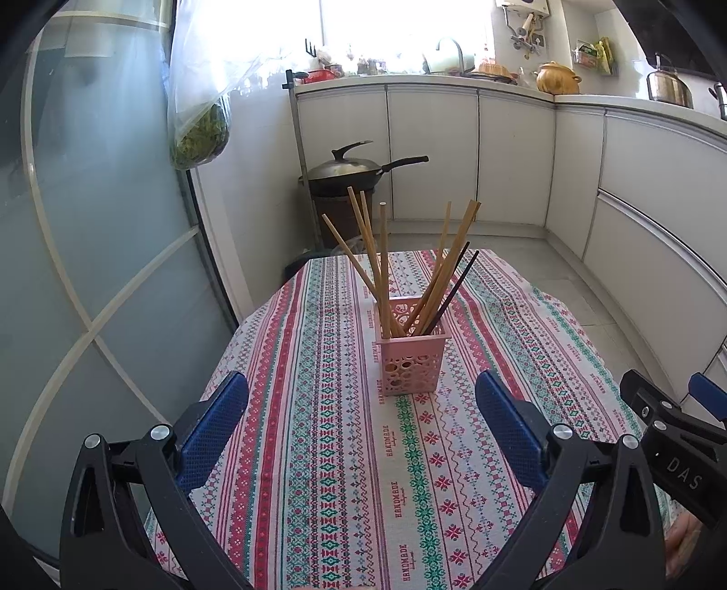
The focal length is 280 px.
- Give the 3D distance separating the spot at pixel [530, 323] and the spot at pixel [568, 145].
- 1052 mm
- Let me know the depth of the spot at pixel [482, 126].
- 999 mm
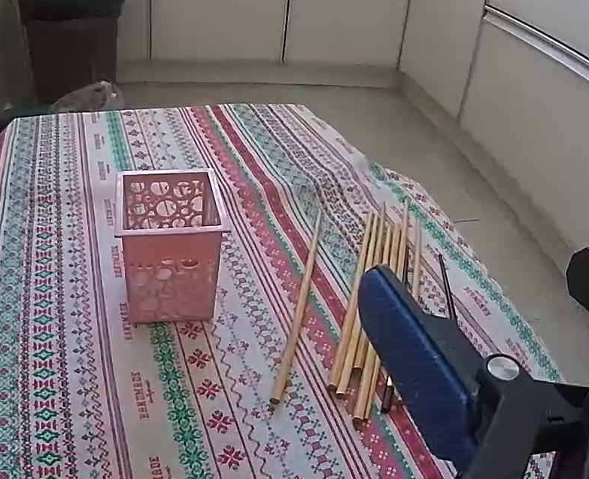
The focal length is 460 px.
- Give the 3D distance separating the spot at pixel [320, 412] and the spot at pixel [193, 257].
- 149 mm
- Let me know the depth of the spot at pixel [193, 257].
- 324 mm
